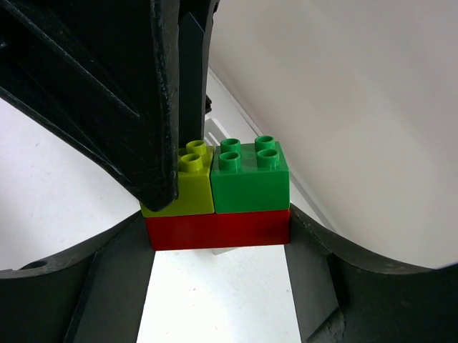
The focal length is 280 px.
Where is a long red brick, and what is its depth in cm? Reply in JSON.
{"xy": [218, 229], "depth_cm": 12.6}
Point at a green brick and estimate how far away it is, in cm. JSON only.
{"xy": [250, 179], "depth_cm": 11.4}
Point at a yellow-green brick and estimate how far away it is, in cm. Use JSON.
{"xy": [187, 191], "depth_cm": 11.7}
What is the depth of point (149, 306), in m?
0.335
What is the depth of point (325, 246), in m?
0.089
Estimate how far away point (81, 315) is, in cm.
7.1
